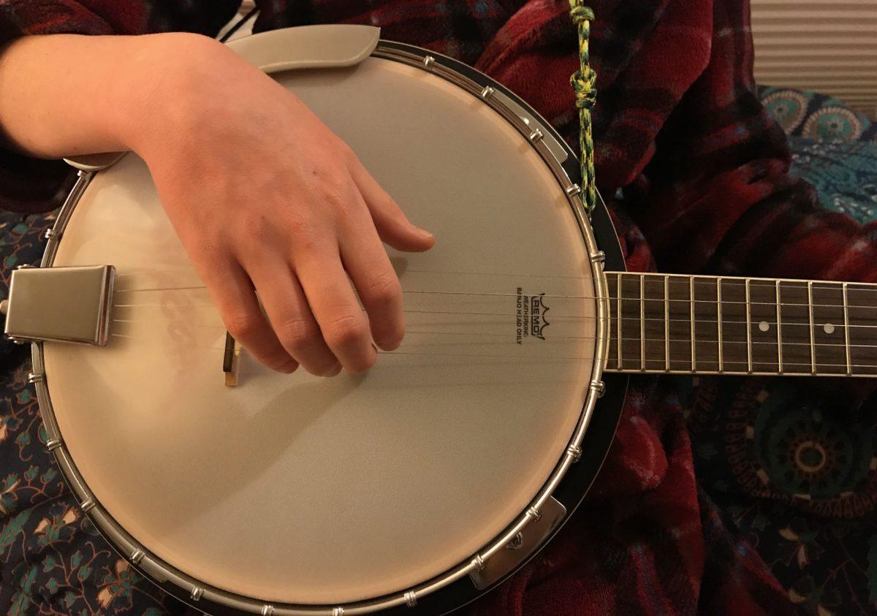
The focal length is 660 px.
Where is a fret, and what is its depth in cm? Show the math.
Location: (631, 322)
Edges: (631, 274), (631, 370)
Apparent size = 370 - 274 = 96 px
True size ≈ 4.9 cm
Distance = focal length × true size / apparent size = 660 × 4.9 / 96 = 33.7 cm
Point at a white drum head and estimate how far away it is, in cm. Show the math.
Location: (342, 435)
Edges: (109, 514), (574, 219)
Apparent size = √((574 - 109)² + (514 - 219)²) = 551 px
True size ≈ 27.2 cm
Distance = focal length × true size / apparent size = 660 × 27.2 / 551 = 32.6 cm
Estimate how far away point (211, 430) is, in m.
0.321
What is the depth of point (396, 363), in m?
0.329
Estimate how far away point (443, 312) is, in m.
0.331
